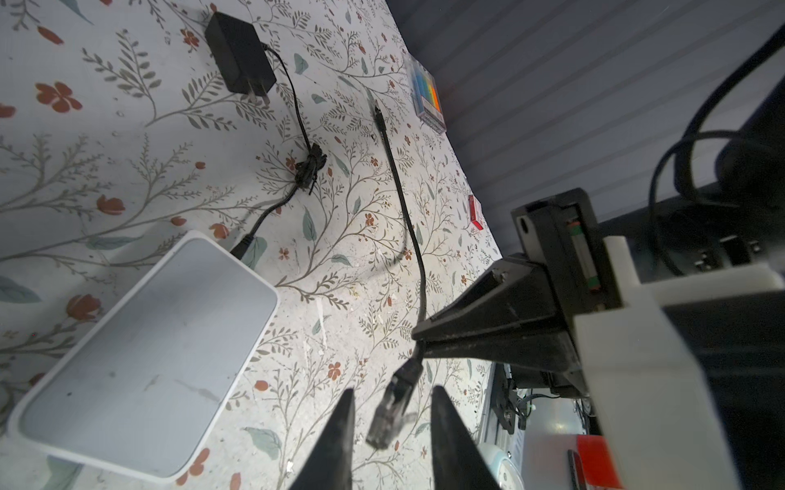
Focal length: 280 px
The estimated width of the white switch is 7.2 centimeters.
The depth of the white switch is 13.2 centimeters.
